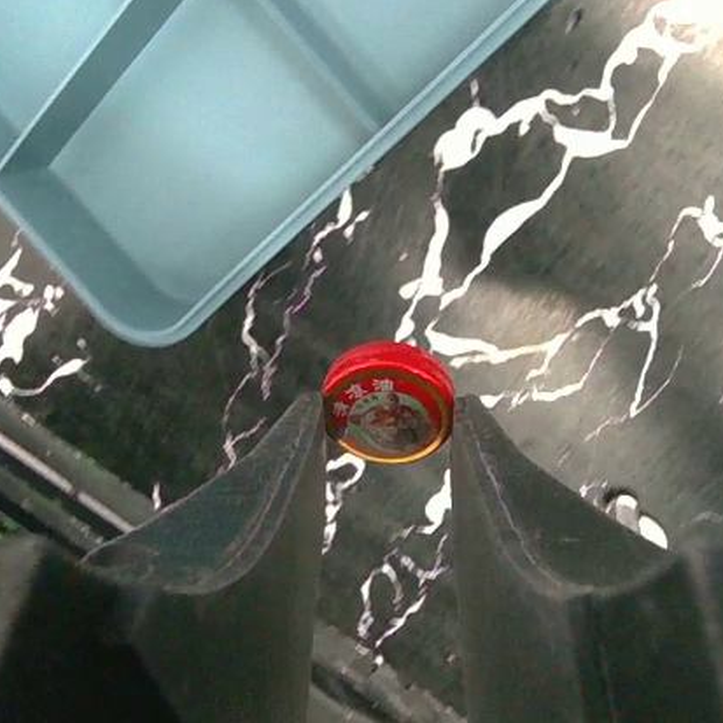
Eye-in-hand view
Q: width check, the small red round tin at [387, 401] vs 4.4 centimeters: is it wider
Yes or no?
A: no
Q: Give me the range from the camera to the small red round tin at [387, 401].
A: 14.1 centimeters
